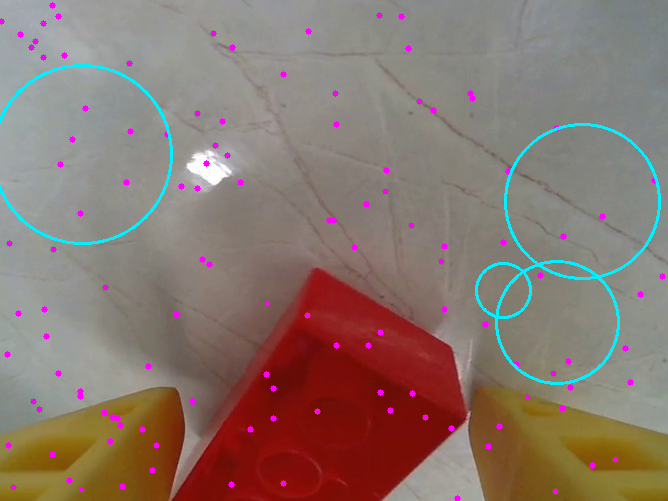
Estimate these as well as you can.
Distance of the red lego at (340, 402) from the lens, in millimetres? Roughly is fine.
About 73 mm from the camera.
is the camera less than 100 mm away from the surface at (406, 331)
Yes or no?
Yes.
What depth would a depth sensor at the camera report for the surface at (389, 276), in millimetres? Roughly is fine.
Roughly 86 mm.
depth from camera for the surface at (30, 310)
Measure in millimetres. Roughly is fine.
Estimated at 100 mm.
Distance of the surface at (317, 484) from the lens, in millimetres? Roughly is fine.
Estimated at 78 mm.
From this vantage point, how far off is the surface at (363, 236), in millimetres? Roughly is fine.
I'd estimate 83 mm.
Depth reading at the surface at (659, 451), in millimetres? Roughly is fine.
About 65 mm from the camera.
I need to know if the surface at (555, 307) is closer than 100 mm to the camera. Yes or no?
Yes.
